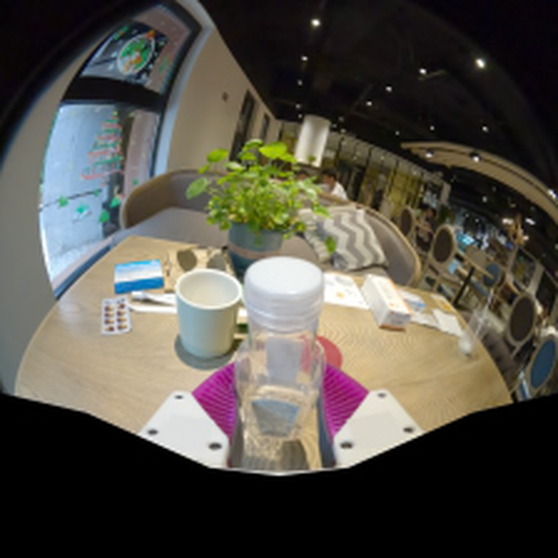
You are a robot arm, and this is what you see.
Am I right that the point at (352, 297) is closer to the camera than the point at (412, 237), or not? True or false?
true
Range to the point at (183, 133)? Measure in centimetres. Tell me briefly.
The point at (183, 133) is at a depth of 142.9 centimeters.
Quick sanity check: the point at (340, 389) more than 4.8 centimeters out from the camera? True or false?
true
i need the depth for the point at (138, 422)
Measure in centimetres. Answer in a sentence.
In this image, the depth of the point at (138, 422) is roughly 16.1 centimeters.
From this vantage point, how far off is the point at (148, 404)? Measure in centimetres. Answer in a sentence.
The distance between the camera and the point at (148, 404) comes out to 18.7 centimeters.
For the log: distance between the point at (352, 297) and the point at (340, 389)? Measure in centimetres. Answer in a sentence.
From the point at (352, 297) to the point at (340, 389) it is 44.0 centimeters.
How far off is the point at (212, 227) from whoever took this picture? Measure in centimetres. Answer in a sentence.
Measured from the camera, the point at (212, 227) is 117.0 centimeters away.
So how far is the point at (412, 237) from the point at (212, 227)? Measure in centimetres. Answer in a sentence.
The distance separating the point at (412, 237) and the point at (212, 227) is roughly 263.3 centimeters.
